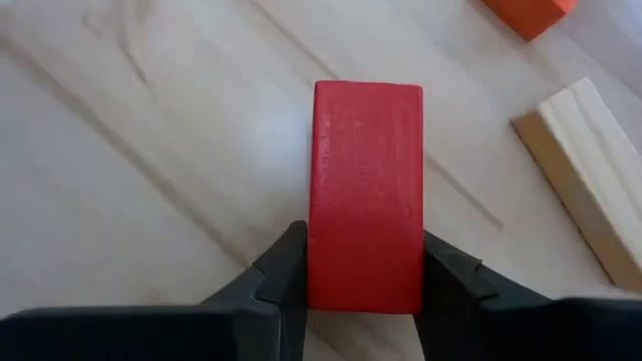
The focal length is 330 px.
Say the depth of the smooth red rectangular block @ (368, 191).
8.6 centimetres
Is the point at (44, 118) at less than 20 centimetres from the camera?
yep
Quick one: depth of the point at (532, 37)?
12.7 centimetres
How far off is the tan wooden bar @ (587, 170) from the smooth red rectangular block @ (368, 191)?
8.1 centimetres
From the camera, how far is the tan wooden bar @ (587, 170)?
10.9 centimetres
